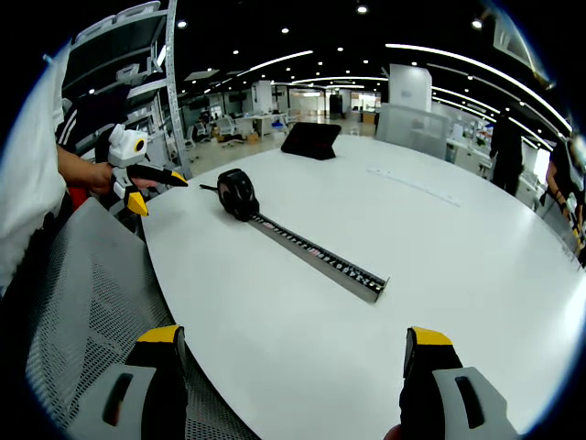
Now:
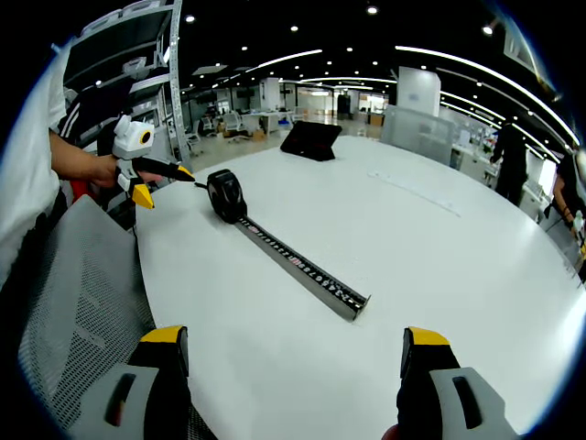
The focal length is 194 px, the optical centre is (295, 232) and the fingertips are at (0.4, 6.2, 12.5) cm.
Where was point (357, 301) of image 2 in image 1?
[378, 284]
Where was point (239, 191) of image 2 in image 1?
[251, 188]
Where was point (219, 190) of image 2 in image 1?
[232, 188]
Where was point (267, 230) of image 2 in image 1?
[282, 225]
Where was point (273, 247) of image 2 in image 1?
[290, 240]
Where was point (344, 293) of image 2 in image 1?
[364, 278]
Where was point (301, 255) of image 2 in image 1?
[319, 246]
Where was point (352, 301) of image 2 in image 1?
[373, 284]
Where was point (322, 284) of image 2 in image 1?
[343, 271]
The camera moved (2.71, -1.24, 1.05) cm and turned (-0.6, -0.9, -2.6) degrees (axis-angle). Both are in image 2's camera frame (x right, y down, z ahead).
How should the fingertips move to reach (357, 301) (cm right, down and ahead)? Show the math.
Match in image 1: (378, 284)
Lens distortion: too large to triangulate
Depth by eye ≈ 19.0 cm
Right of the camera ≈ 6.6 cm
Down from the camera ≈ 7.3 cm
Offset = (right, down, depth) − fingertips = (6.6, 7.3, 19.0) − (0.4, 6.2, 12.5) = (6.2, 1.1, 6.5) cm
If I closed now, would that point be between the fingertips? no
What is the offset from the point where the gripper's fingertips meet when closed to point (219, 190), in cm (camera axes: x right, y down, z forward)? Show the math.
Match in image 1: (232, 188)
Lens distortion: too large to triangulate
Depth by eye ≈ 30.1 cm
Right of the camera ≈ -12.8 cm
Down from the camera ≈ -7.1 cm
Offset = (right, down, depth) − fingertips = (-12.8, -7.1, 30.1) − (0.4, 6.2, 12.5) = (-13.2, -13.3, 17.6) cm
If I closed now, would that point be between the fingertips? no
